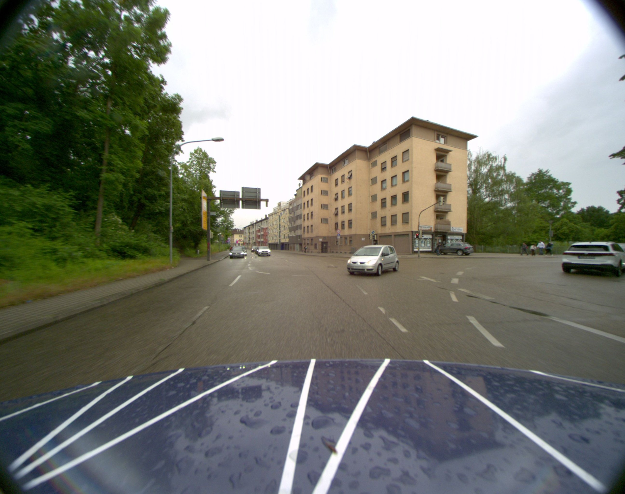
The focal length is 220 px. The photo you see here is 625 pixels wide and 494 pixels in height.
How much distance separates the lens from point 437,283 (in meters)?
9.85

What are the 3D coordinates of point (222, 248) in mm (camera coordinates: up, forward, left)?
(178, 55248, 22836)

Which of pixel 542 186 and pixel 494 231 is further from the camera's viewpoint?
pixel 542 186

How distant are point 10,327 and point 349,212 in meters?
37.5

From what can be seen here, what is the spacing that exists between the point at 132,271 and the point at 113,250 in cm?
507

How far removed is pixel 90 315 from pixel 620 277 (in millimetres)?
22314

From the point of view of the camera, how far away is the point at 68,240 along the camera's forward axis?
11.5 metres

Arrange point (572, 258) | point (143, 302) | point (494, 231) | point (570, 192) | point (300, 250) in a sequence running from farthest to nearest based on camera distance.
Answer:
point (570, 192) → point (300, 250) → point (494, 231) → point (572, 258) → point (143, 302)

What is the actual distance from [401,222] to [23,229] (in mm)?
33251

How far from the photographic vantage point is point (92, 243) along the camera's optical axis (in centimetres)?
1138

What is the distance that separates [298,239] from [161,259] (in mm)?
42626

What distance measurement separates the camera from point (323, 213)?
45.3m

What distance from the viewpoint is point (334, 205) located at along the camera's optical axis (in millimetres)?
44060

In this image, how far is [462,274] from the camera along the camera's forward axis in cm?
1245

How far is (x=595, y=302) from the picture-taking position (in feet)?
21.9

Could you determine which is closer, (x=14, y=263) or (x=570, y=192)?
(x=14, y=263)

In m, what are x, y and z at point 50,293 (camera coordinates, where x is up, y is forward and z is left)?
(-1.26, 6.24, 7.50)

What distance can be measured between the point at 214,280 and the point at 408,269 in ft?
39.3

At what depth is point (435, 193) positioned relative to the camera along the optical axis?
99.8 ft

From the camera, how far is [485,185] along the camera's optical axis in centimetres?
4201

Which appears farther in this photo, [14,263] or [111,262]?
[111,262]

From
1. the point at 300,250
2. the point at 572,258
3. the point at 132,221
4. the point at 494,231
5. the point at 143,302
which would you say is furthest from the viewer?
the point at 300,250

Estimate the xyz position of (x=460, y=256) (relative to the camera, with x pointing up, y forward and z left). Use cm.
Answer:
(-88, 2703, -1805)
